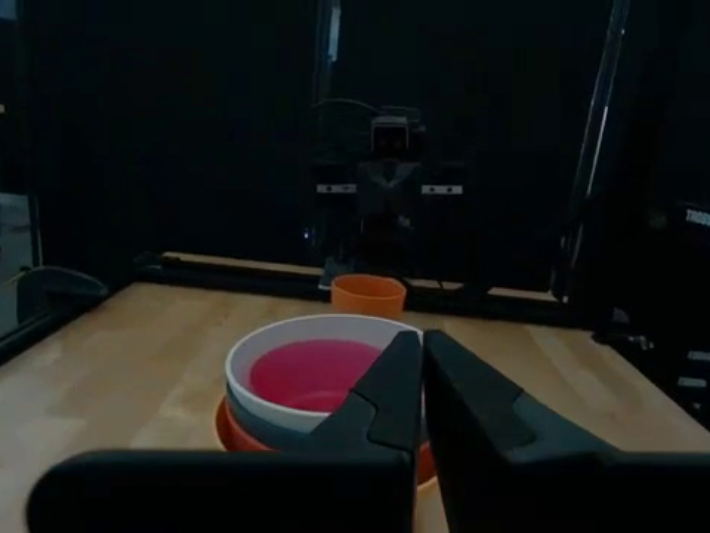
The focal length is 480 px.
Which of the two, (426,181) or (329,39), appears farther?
(329,39)

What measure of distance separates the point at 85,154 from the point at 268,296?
3.245 ft

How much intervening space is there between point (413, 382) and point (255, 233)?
1394mm

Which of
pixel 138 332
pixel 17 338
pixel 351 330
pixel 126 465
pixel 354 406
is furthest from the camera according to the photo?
pixel 138 332

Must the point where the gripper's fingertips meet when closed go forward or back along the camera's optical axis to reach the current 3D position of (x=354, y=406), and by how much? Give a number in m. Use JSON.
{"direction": "back", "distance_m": 0.041}

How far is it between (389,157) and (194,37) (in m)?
1.027

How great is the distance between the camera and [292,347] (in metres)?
0.393

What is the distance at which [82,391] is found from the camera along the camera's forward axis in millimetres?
459

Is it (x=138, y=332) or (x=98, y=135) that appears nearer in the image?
(x=138, y=332)

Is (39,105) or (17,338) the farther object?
(39,105)

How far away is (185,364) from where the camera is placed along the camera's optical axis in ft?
1.737

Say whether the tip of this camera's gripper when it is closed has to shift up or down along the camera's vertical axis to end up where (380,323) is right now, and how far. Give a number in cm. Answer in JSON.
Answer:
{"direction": "down", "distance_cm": 2.8}

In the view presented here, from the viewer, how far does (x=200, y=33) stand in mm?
1328

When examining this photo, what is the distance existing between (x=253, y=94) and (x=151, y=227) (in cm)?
49.8

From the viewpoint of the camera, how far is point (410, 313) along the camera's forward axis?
76.2cm

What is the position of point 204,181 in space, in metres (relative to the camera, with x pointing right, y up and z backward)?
(-0.434, 0.247, -1.408)

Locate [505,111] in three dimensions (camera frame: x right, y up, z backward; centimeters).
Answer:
(43.1, 44.2, -135.4)

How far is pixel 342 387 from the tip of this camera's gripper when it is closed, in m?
0.305

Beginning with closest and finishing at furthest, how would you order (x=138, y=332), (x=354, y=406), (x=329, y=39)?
(x=354, y=406)
(x=138, y=332)
(x=329, y=39)

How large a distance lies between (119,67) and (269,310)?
1041 mm

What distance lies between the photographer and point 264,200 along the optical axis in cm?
141.1

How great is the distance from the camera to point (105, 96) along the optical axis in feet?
4.511

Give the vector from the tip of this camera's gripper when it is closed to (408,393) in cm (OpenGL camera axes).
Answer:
(-0.6, 0.1, 3.6)

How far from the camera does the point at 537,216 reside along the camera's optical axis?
1.410 metres

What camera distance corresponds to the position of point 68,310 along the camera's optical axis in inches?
23.94

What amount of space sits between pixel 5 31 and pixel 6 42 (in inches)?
2.78

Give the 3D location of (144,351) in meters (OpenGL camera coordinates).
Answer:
(-0.237, -0.096, -0.546)
